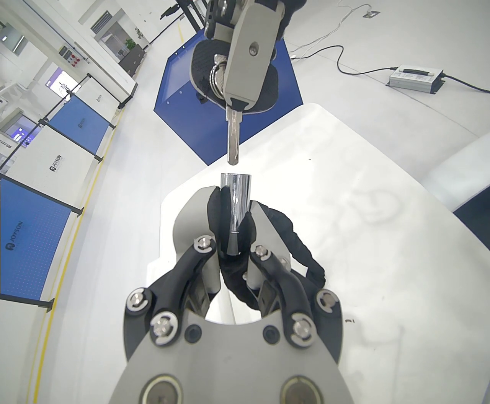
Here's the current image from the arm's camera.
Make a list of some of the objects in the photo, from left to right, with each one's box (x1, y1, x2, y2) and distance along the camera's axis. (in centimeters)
1. white barrier panel: [7, 127, 94, 205], 289.1 cm
2. blue barrier panel: [49, 96, 109, 153], 370.5 cm
3. white barrier panel: [75, 78, 119, 122], 443.0 cm
4. silver power adapter: [387, 65, 444, 94], 95.2 cm

